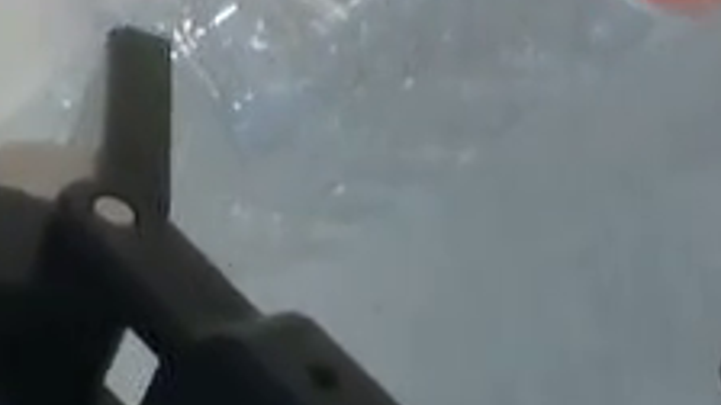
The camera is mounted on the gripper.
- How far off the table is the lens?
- 0.248 metres
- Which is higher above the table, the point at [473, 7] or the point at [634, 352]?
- The point at [473, 7]
